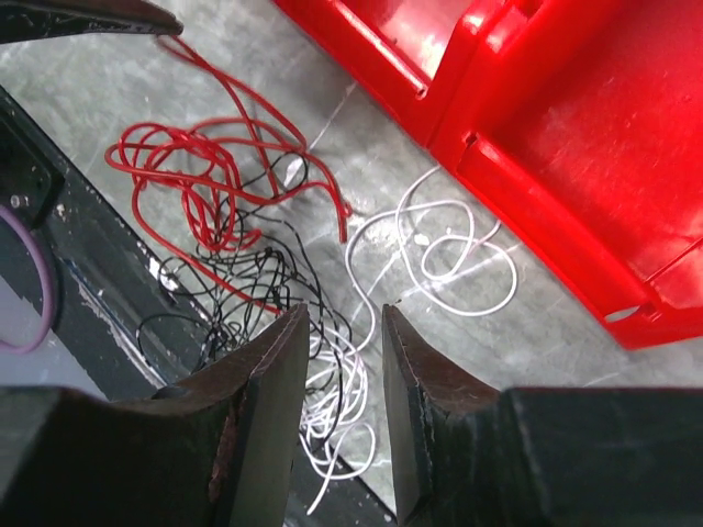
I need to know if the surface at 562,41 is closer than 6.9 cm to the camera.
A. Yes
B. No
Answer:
B. No
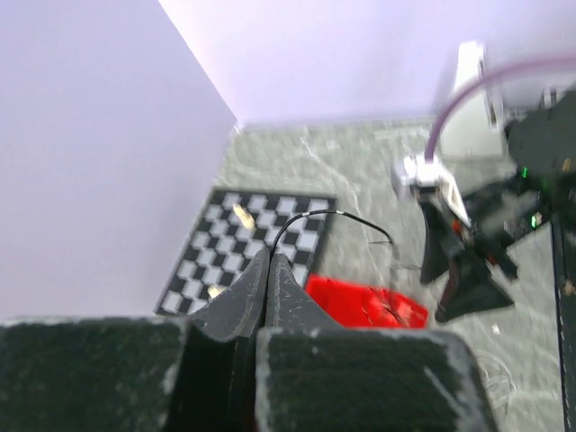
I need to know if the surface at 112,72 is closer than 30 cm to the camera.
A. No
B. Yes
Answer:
A. No
